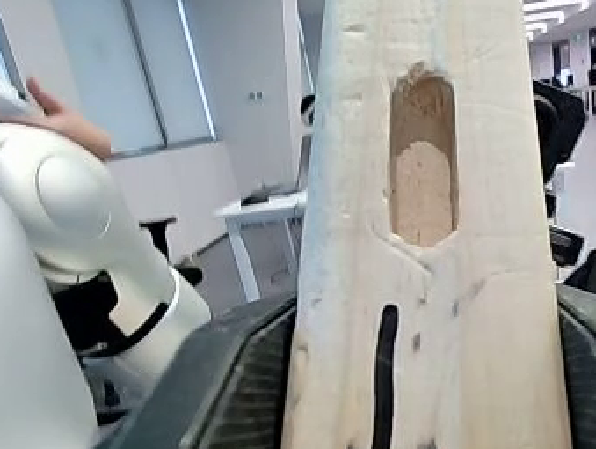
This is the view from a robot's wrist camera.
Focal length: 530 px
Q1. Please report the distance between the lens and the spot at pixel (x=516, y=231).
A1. 7.5 centimeters

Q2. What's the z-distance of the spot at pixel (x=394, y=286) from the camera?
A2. 7.5 centimeters

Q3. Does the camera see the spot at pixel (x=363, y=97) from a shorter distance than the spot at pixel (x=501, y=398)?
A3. no

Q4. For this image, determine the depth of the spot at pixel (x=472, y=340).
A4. 7.0 centimeters

